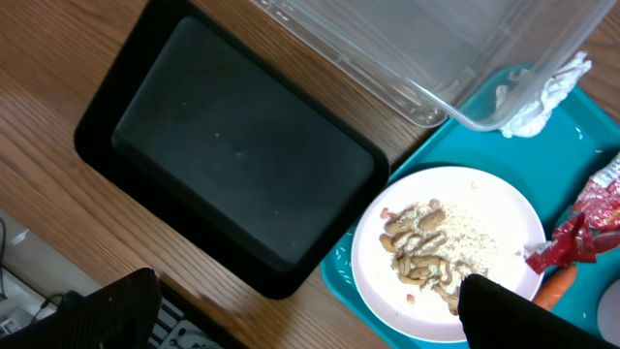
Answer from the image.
Q: Would the test x < width / 2 evaluate to true for the carrot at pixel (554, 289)?
A: No
Q: From the camera's view, does the carrot add to the count of things on the gripper's right side?
A: Yes
Q: Is a small leftward camera yaw a good way to centre the black tray at pixel (203, 134)?
A: Yes
